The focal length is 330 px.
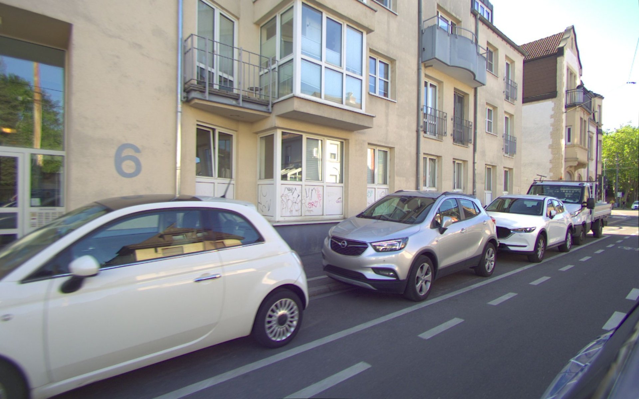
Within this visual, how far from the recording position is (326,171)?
8892 mm

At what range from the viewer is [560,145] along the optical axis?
22324 mm

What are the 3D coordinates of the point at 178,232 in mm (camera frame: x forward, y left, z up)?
(2918, 1209, -311)

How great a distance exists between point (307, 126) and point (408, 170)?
4.39 metres

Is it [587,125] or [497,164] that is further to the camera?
[587,125]

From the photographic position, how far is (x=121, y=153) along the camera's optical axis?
5826 millimetres

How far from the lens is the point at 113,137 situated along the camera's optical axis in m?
5.76

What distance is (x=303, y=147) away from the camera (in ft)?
27.2

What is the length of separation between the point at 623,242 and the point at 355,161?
995 centimetres

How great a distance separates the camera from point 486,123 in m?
14.8

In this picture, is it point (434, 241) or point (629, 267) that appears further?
point (629, 267)

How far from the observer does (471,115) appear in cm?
1384

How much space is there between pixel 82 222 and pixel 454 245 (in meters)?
5.20

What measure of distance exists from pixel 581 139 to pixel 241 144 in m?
24.7

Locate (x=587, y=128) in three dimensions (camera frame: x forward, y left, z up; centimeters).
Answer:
(2398, -1978, 468)

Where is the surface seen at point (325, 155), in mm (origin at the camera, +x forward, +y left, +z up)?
(8822, -278, 1026)

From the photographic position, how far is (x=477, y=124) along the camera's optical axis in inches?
554

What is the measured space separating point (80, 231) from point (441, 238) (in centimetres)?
471

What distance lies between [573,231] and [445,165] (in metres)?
4.64

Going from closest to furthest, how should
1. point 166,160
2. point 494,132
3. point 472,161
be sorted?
1. point 166,160
2. point 472,161
3. point 494,132

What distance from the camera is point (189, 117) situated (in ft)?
22.8

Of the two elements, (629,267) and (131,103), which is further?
(629,267)

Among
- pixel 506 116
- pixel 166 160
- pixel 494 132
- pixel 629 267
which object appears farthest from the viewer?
pixel 506 116
